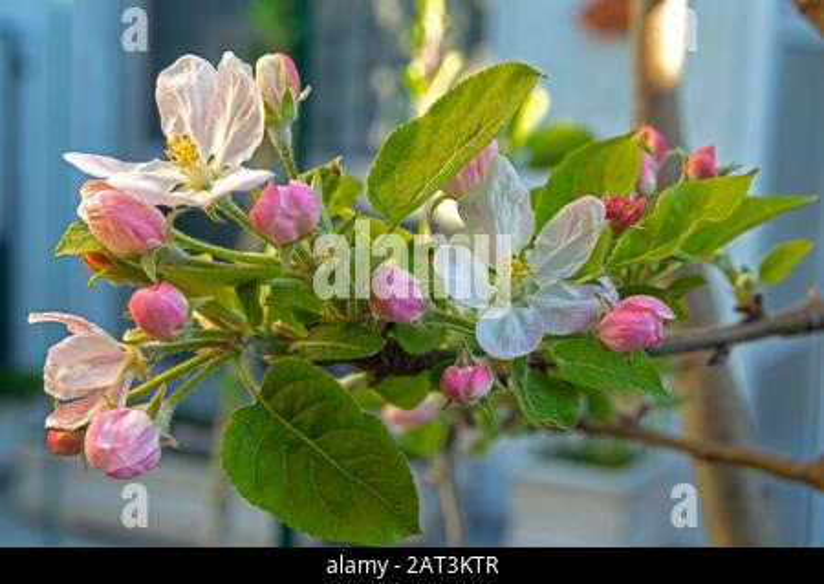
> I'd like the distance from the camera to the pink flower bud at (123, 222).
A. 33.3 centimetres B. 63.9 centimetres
A.
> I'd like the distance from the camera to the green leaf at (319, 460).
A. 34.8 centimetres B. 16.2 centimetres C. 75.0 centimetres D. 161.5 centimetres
A.
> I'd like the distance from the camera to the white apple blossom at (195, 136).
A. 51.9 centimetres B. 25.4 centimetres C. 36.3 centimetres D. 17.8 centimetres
C.
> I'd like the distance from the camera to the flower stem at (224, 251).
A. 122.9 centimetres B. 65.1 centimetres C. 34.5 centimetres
C.
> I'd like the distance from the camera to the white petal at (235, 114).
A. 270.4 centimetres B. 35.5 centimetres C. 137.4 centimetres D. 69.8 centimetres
B.
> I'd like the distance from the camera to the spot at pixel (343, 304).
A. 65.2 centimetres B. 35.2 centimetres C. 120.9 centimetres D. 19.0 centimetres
B.
